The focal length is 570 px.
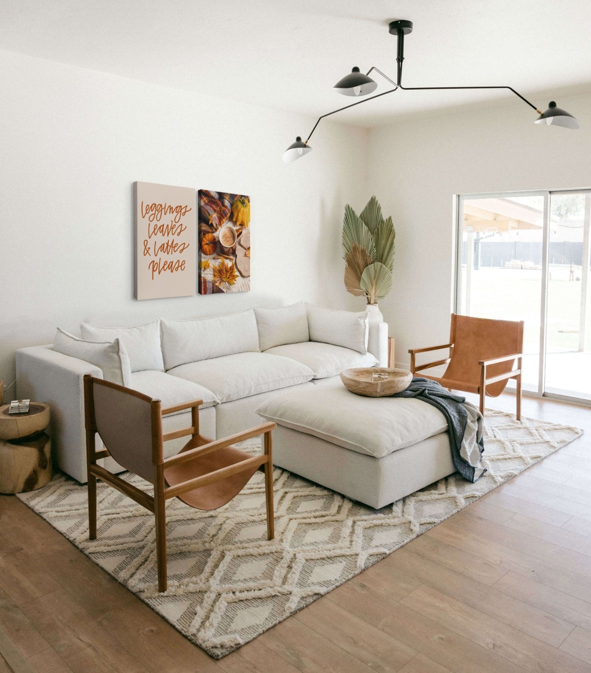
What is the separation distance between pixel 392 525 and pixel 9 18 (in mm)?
3339

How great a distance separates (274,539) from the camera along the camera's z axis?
266cm

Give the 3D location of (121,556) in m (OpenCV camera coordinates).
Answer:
(-0.77, 0.96, 2.51)

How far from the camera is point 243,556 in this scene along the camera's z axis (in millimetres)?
2520

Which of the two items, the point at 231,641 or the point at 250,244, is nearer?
the point at 231,641

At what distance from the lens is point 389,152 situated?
239 inches

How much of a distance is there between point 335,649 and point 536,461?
86.7 inches

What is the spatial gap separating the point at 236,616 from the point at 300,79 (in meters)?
3.65

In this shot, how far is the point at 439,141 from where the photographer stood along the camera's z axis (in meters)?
5.64

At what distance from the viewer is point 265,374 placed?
4168mm

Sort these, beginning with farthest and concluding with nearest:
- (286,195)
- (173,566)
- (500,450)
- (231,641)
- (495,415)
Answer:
(286,195), (495,415), (500,450), (173,566), (231,641)

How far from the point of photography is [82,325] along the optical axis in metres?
3.82

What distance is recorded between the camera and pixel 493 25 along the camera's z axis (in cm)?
325

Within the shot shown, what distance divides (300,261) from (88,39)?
2.81m

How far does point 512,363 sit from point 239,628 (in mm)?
3182

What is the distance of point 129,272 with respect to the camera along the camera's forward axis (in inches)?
172

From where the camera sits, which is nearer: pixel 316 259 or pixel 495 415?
pixel 495 415

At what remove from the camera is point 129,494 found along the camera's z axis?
232cm

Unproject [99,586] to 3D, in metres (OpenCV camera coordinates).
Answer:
(-0.79, 1.00, 2.30)

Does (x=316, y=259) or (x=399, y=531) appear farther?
(x=316, y=259)

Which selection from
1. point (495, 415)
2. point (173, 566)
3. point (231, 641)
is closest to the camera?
point (231, 641)

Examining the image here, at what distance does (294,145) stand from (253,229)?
1.38 meters

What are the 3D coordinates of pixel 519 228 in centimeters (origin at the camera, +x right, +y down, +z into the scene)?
(208, -100, 531)
